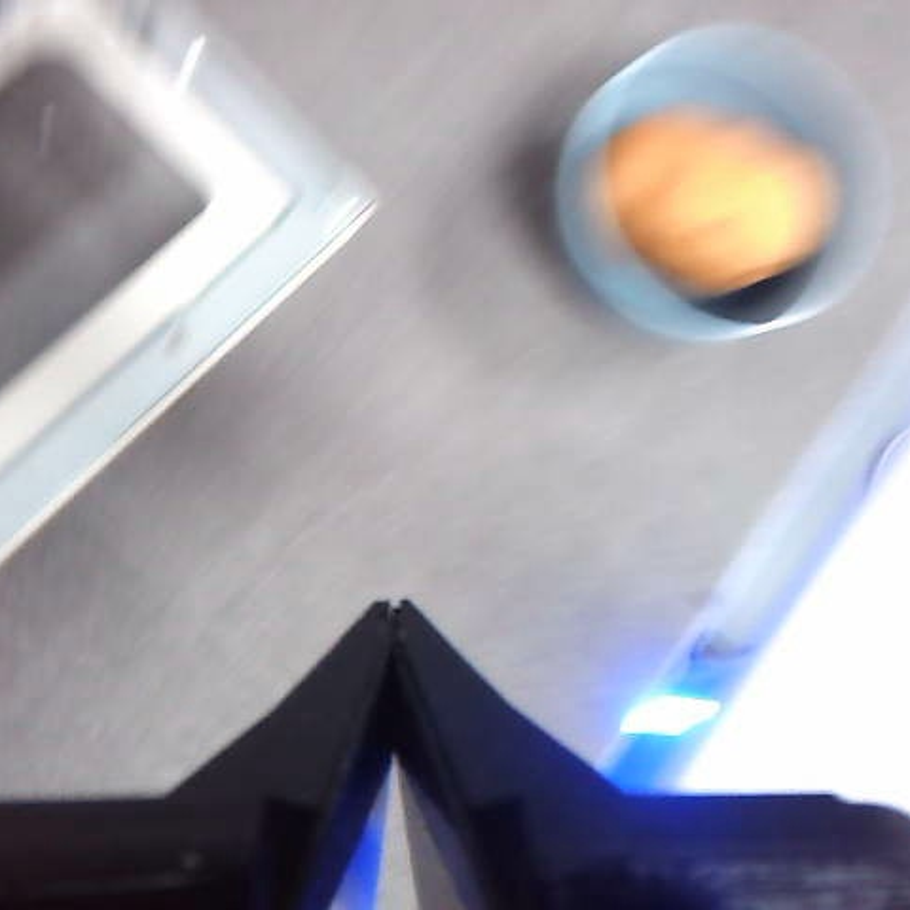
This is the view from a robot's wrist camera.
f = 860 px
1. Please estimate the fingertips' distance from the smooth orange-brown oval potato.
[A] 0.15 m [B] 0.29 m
B
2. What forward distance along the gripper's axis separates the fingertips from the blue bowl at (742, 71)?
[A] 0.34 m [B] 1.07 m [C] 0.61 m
A
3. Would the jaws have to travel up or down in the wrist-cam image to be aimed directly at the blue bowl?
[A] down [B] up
B
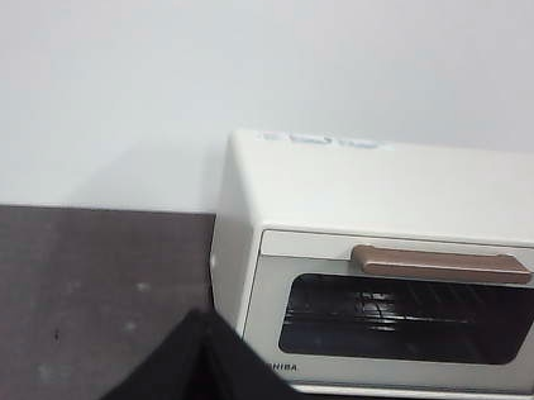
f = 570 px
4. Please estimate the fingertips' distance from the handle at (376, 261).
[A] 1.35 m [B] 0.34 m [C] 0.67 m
B
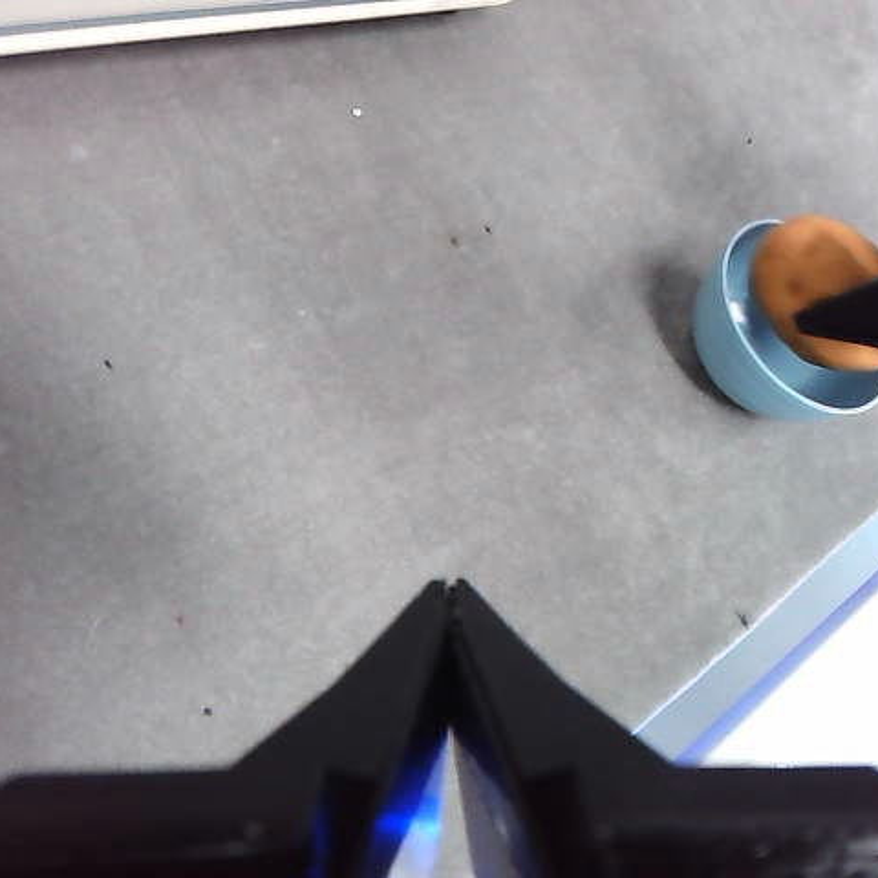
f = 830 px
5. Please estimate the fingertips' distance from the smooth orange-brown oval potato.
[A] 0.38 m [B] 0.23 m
A
